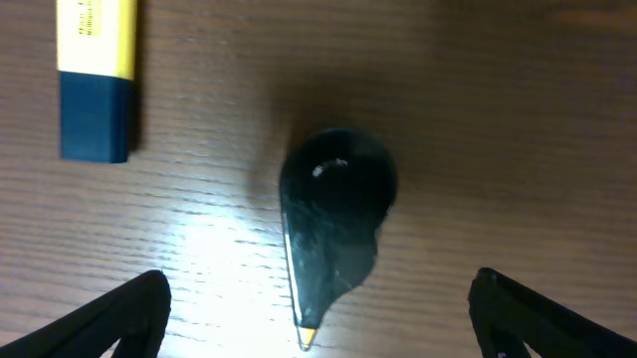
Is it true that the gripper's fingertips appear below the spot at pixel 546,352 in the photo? No.
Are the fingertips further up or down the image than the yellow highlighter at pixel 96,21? In the image, the fingertips appear further down.
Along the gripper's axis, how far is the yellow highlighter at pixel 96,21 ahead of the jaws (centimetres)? Roughly 5.4 cm.
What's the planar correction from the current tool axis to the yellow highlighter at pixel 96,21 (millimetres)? Go 78 mm left and 75 mm up.
